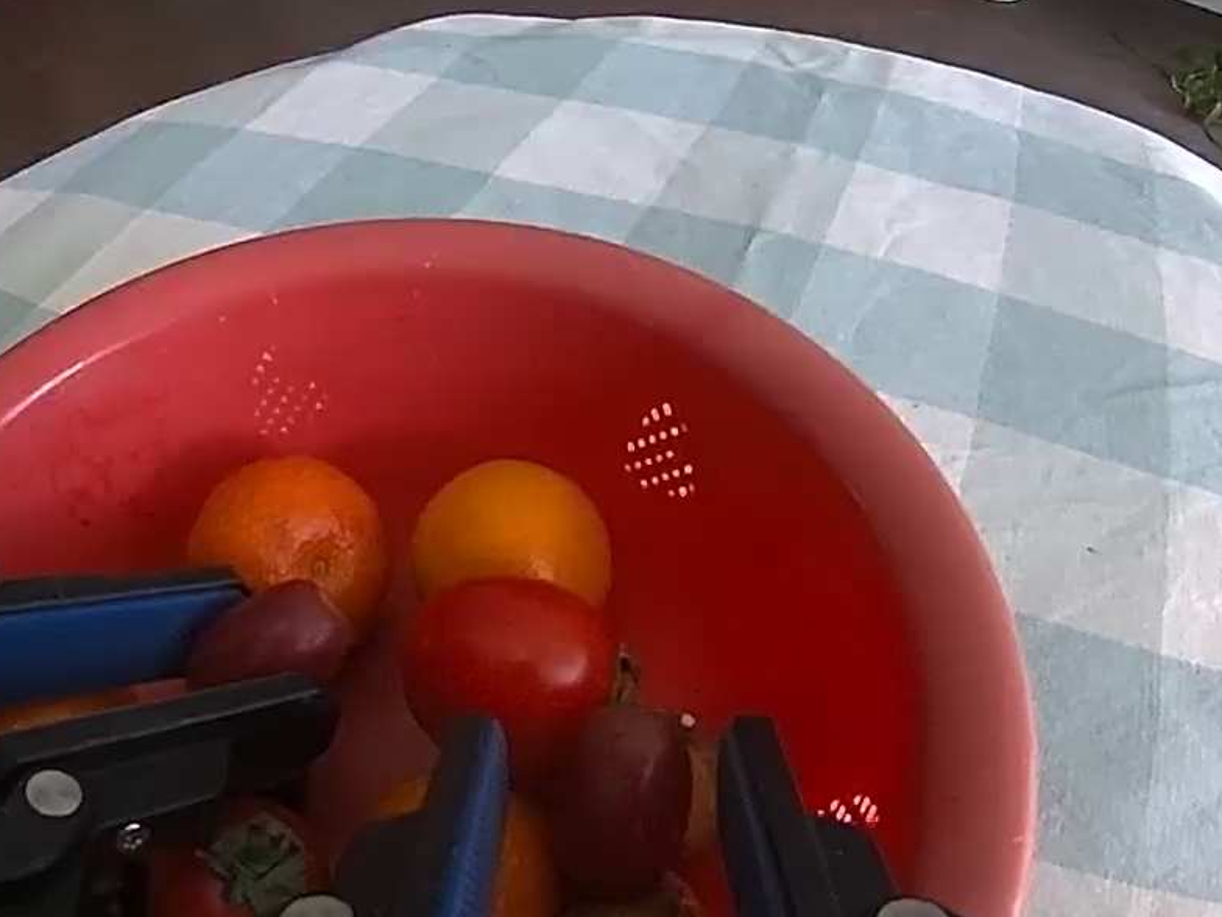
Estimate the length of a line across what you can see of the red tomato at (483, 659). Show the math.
Actual size ≈ 3.1 cm
Edges: (405, 626), (593, 707)
Apparent size = √((593 − 405)² + (707 − 626)²) = 205 px
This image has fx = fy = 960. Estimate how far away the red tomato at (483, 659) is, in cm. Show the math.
Depth = focal length × actual size / apparent size = 960 × 3.1 / 205 = 14.5 cm
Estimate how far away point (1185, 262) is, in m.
0.27
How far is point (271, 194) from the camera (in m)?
0.29
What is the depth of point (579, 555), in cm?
16.6
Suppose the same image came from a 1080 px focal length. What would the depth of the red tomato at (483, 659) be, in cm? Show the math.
Depth = focal length × actual size / apparent size = 1080 × 3.1 / 205 = 16.3 cm
